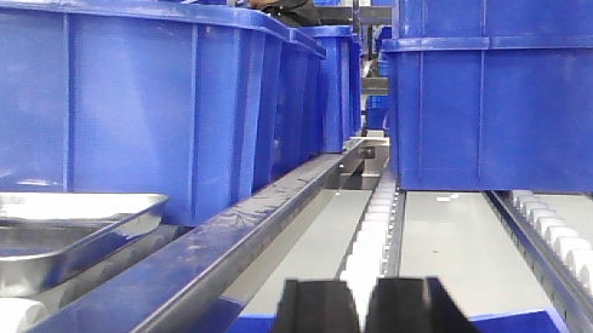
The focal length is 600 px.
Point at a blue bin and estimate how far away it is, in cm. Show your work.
Location: (98, 93)
Endpoints: (113, 191), (128, 0)
Size in the image = √((128 - 113)² + (191 - 0)²) = 192 px
Real size ≈ 14.5 cm
Distance = focal length × real size / size in the image = 600 × 14.5 / 192 = 45.3 cm
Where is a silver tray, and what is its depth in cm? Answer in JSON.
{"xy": [30, 241], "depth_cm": 44.8}
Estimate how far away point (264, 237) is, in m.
0.399
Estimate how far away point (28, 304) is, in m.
0.296
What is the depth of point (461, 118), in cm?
71.2
